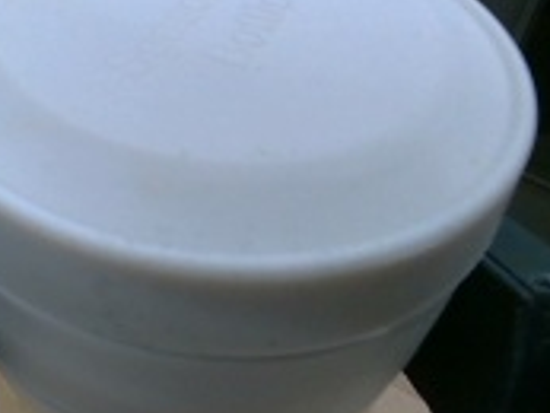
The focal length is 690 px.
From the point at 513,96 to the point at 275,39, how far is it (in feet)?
0.08

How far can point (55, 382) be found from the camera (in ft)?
0.22

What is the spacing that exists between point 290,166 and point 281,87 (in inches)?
0.41

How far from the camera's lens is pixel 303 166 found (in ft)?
0.20

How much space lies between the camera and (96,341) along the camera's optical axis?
5.9 cm

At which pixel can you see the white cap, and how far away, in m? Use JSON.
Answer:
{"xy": [211, 87], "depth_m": 0.066}

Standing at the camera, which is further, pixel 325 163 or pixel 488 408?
pixel 488 408

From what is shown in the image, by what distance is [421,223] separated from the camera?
0.195ft

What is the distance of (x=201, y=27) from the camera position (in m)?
0.07

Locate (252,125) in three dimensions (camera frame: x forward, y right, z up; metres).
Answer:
(0.063, -0.002, 0.007)

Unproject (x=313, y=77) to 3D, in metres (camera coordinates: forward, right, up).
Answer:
(0.069, 0.003, 0.013)

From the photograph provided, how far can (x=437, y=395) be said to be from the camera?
9.4cm

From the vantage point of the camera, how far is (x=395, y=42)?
0.245 ft

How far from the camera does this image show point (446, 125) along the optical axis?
0.222ft

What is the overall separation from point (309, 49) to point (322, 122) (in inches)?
0.43

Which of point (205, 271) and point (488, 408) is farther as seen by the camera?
point (488, 408)

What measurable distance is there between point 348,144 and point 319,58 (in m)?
0.01
